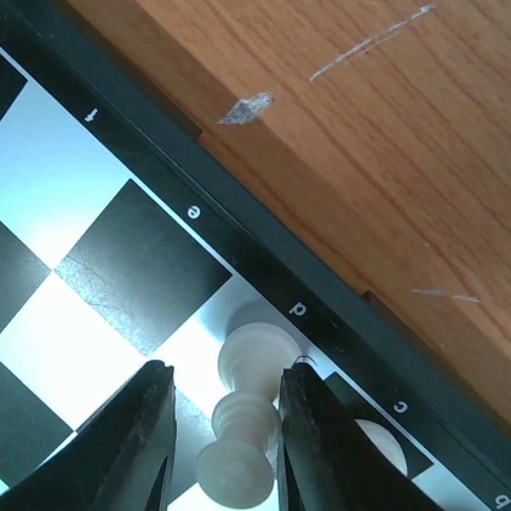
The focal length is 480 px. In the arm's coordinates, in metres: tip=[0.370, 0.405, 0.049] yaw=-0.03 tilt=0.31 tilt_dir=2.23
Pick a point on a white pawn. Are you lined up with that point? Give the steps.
White pawn: at (234, 471)
Going straight down, the gripper lands at: (231, 387)
Error right in the picture ≈ 0.006 m
Error up in the picture ≈ -0.001 m
Picture right, in the arm's axes = (cos(yaw), sin(yaw)) = (cos(-0.03), sin(-0.03)) = (1.000, -0.030)
Picture up, in the arm's axes = (-sin(yaw), cos(yaw)) = (0.030, 1.000)
Move = error right × picture right + error up × picture up = 0.006 × (1.000, -0.030) + (-0.001) × (0.030, 1.000) = (0.006, -0.001) m
New position = tip + move = (0.370, 0.405) + (0.006, -0.001) = (0.376, 0.404) m
Length of the move = √(0.006² + (-0.001)²) = 0.006 m
Lined up (within 0.02 m)? 0.006 < 0.02, so yes
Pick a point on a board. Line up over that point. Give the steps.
Board: at (33, 250)
Going straight down, the gripper lands at: (231, 387)
Error right in the picture ≈ -0.052 m
Error up in the picture ≈ 0.021 m
Picture right, in the arm's axes = (cos(yaw), sin(yaw)) = (cos(-0.03), sin(-0.03)) = (1.000, -0.030)
Picture up, in the arm's axes = (-sin(yaw), cos(yaw)) = (0.030, 1.000)
Move = error right × picture right + error up × picture up = -0.052 × (1.000, -0.030) + 0.021 × (0.030, 1.000) = (-0.051, 0.023) m
New position = tip + move = (0.370, 0.405) + (-0.051, 0.023) = (0.319, 0.428) m
Length of the move = √((-0.051)² + 0.023²) = 0.056 m
Lined up before moving (within 0.02 m)? 0.056 ≥ 0.02, so no
